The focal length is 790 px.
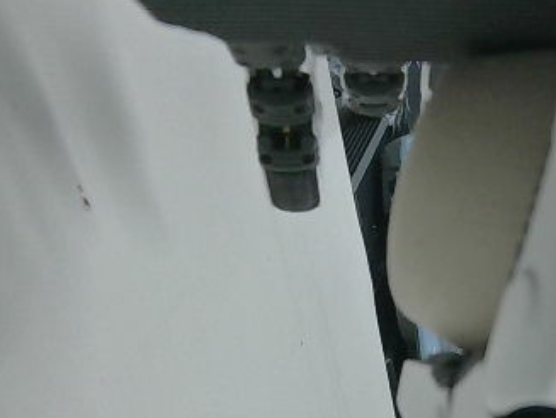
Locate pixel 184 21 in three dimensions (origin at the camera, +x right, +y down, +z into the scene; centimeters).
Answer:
(-1.1, -2.2, 9.8)

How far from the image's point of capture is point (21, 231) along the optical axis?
0.268 metres

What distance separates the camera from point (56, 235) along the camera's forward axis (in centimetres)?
28.5

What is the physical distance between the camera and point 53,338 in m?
0.278

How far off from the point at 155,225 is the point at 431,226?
0.819 ft

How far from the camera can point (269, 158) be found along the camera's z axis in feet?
0.618

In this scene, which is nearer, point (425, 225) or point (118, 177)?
point (425, 225)

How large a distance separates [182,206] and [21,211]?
0.347 feet

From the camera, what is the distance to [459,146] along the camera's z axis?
102 millimetres

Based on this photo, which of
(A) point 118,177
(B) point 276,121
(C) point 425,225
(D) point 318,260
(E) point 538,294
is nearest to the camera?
(E) point 538,294

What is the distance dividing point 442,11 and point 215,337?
1.020 feet

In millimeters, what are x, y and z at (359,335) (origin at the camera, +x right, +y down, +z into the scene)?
(63, 99, 606)

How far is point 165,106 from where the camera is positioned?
1.178 feet

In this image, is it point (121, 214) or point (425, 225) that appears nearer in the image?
point (425, 225)

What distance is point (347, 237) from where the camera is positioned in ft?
1.948

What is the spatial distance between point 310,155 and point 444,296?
8.8 cm

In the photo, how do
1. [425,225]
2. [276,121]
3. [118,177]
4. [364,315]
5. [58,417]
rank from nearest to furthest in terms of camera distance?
1. [425,225]
2. [276,121]
3. [58,417]
4. [118,177]
5. [364,315]

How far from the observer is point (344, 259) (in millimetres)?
586

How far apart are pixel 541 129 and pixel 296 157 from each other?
9.6 centimetres

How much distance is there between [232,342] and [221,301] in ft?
0.076

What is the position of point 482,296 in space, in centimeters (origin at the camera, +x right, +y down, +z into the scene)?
(2.7, 1.2, 10.1)

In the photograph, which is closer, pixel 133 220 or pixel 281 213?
pixel 133 220

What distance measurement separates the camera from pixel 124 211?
323mm
